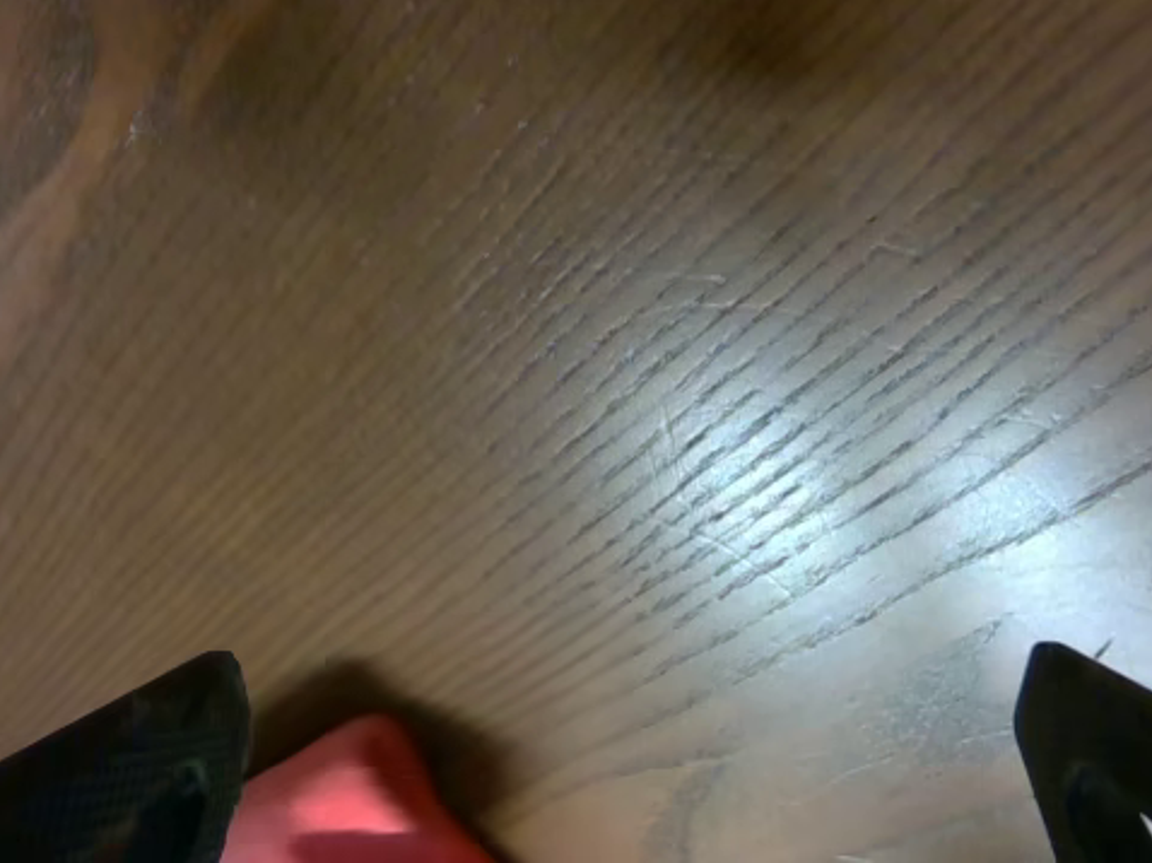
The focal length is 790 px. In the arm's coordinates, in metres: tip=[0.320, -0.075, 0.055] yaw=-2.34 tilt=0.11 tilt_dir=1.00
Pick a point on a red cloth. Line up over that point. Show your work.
Red cloth: at (341, 806)
Going straight down, the gripper lands at: (665, 455)
Error right in the image ≈ -0.082 m
Error up in the image ≈ -0.106 m
Image right, in the arm's axes = (cos(yaw), sin(yaw)) = (cos(-2.34), sin(-2.34)) = (-0.696, -0.718)
Image up, in the arm's axes = (-sin(yaw), cos(yaw)) = (0.718, -0.696)
Move = error right × image right + error up × image up = -0.082 × (-0.696, -0.718) + (-0.106) × (0.718, -0.696) = (-0.019, 0.133) m
New position = tip + move = (0.320, -0.075) + (-0.019, 0.133) = (0.301, 0.058) m
Length of the move = √((-0.019)² + 0.133²) = 0.134 m
Lined up before moving (within 0.02 m)? 0.134 ≥ 0.02, so no
